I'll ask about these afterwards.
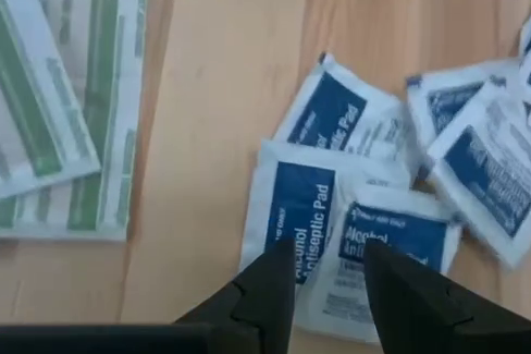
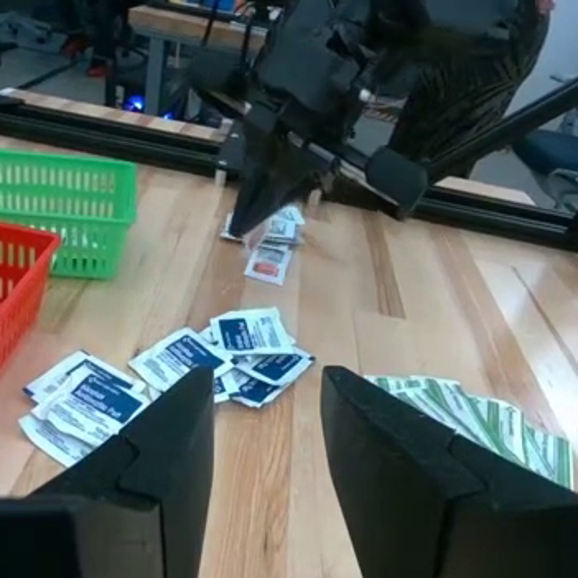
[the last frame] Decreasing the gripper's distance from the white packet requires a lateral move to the left.
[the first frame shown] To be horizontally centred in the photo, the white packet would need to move left.
